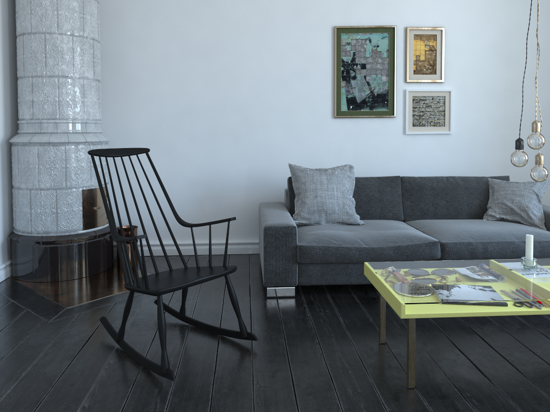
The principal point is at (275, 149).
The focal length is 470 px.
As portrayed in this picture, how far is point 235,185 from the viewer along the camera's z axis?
421cm

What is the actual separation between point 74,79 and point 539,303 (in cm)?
326

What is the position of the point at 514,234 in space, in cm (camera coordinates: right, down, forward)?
(165, 59, 325)

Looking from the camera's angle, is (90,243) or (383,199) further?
(383,199)

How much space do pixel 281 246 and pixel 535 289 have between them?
8.34 metres

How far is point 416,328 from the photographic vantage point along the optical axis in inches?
104

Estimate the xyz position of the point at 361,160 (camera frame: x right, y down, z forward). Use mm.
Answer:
(779, 99, 4276)

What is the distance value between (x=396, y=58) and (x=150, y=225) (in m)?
2.64

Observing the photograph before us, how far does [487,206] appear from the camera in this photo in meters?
3.85

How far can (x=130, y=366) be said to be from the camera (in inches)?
87.2

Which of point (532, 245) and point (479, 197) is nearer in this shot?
point (532, 245)

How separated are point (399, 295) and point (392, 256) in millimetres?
7871

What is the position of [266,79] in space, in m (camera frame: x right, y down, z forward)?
(-0.08, -0.63, 4.19)

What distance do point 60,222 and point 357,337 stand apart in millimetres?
2283

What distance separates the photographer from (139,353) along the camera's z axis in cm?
226

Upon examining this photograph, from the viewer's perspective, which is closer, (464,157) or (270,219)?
(270,219)

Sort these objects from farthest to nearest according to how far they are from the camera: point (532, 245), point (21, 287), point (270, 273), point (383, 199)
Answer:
point (383, 199), point (21, 287), point (270, 273), point (532, 245)

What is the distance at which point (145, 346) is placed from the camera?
242 cm

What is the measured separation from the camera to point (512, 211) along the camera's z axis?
12.1 ft

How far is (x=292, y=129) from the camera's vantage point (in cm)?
422

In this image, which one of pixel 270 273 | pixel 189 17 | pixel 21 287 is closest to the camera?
pixel 270 273

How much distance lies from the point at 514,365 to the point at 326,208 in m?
1.62

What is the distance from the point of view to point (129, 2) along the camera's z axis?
4.09 m
